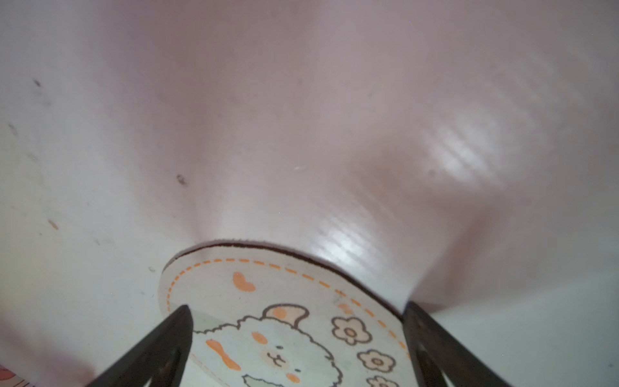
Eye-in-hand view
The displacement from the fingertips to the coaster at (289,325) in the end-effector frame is 1 cm left, 3 cm down and 1 cm forward.
